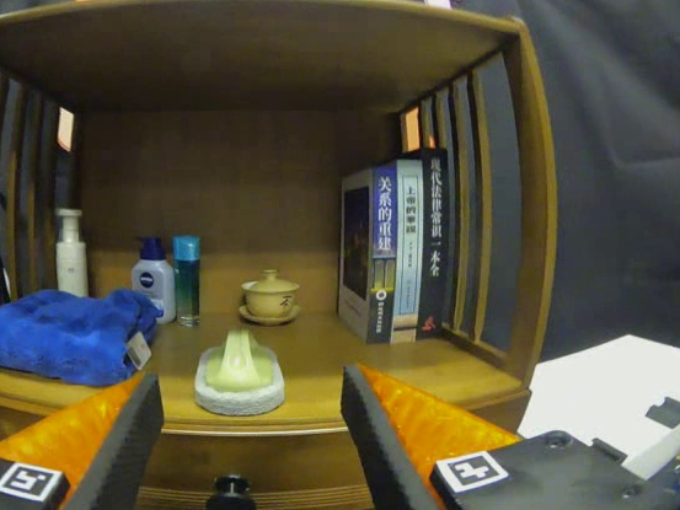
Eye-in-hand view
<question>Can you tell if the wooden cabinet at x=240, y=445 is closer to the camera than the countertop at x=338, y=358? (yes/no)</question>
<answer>Yes.</answer>
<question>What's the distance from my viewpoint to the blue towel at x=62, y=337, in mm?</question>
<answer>It's roughly 297 mm from the lens.</answer>
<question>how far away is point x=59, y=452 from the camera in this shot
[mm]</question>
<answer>The camera is 75 mm from point x=59, y=452.</answer>
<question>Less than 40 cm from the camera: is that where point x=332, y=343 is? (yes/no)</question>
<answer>No.</answer>
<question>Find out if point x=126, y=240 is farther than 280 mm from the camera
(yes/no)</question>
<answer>Yes.</answer>
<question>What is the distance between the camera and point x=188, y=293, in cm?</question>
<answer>Somewhere near 54.5 cm.</answer>
